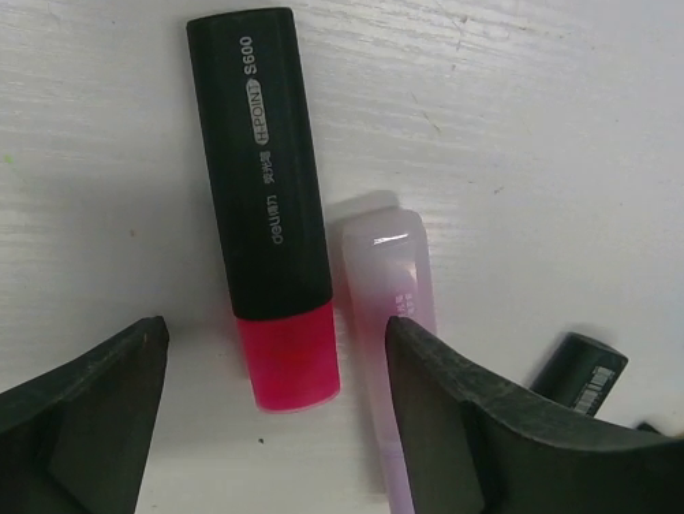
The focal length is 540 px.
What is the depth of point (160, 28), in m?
0.120
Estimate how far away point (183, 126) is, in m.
0.130
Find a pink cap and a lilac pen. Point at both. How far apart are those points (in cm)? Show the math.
Pink cap: pixel (290, 350), depth ≈ 14.4 cm
Lilac pen: pixel (384, 241), depth ≈ 14.8 cm
Difference in the image plane ≈ 3.9 cm
Depth difference = 14.8 - 14.4 = 0.4 cm
Distance = √(difference in the image plane² + depth difference²) = √(3.9² + 0.4²) = 3.9 cm
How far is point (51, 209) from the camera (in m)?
0.131
